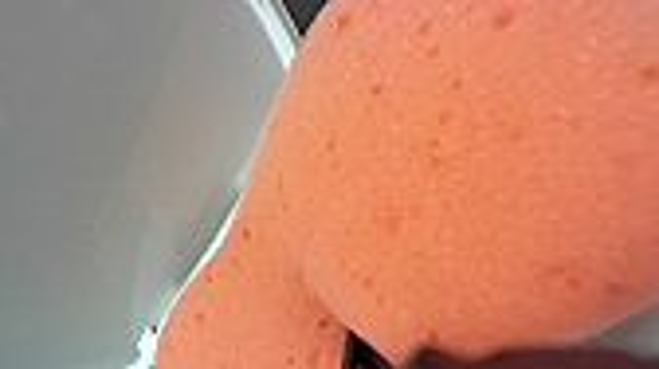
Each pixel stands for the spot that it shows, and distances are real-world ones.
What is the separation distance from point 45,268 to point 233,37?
0.19m

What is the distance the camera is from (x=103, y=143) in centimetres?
20.5

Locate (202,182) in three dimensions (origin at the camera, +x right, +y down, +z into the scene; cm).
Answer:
(-8.4, -0.4, 24.3)

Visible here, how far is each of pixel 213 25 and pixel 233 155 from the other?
0.277 ft

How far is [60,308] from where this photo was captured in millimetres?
233

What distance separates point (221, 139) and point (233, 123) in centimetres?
1.4

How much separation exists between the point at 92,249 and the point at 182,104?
114 mm

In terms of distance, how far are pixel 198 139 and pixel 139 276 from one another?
111 millimetres

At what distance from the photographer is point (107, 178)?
0.701 ft

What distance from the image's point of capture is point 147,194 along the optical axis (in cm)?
22.9

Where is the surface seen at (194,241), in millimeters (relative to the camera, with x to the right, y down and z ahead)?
(-95, 41, 259)

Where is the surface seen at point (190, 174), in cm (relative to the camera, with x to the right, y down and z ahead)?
(-9.0, -0.9, 23.7)

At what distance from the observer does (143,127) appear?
0.693 ft

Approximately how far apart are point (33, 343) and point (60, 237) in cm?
8.5

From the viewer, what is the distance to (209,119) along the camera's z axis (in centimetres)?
22.9

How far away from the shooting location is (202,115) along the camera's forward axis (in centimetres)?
22.5

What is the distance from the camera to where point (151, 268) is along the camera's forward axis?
0.25 metres

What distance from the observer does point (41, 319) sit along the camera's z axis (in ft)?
0.75
